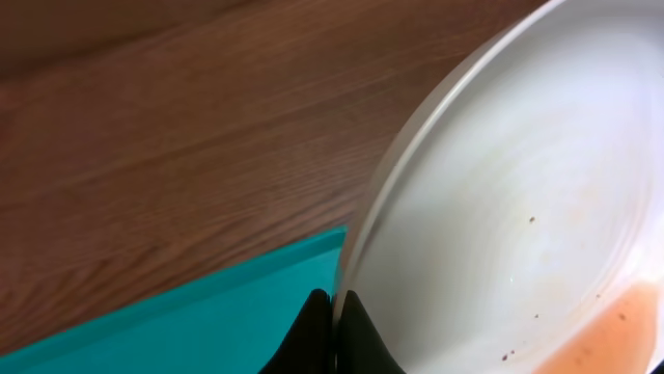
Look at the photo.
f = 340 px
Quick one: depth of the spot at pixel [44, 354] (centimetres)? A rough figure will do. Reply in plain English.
Looking through the camera, the spot at pixel [44, 354] is about 29 cm away.

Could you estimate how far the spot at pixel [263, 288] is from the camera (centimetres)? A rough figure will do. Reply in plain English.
The spot at pixel [263, 288] is at a depth of 29 cm.

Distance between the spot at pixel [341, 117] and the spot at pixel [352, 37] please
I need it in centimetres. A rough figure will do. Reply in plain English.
The spot at pixel [341, 117] and the spot at pixel [352, 37] sit about 10 cm from each other.

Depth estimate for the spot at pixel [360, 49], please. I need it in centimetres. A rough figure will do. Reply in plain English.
The spot at pixel [360, 49] sits 36 cm from the camera.

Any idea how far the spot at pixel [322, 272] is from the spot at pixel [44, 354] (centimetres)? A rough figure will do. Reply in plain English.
The spot at pixel [44, 354] lies at a distance from the spot at pixel [322, 272] of about 25 cm.

